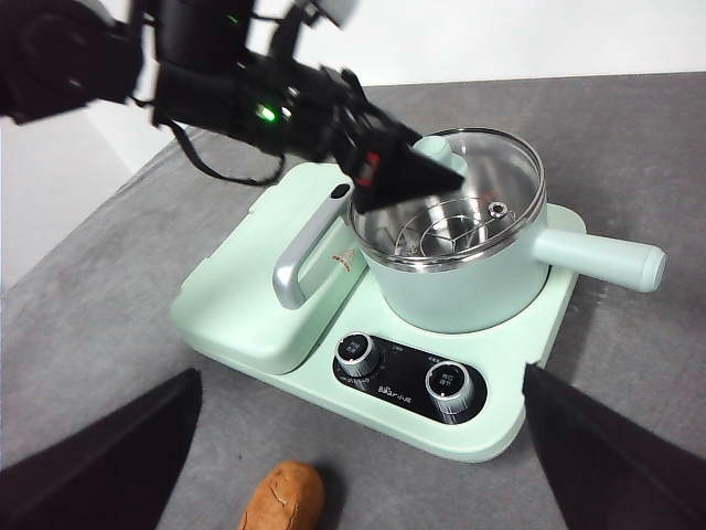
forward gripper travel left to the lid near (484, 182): 0.295 m
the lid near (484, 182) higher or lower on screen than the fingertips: higher
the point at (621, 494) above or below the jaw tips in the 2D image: below
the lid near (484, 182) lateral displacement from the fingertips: 0.099 m to the right
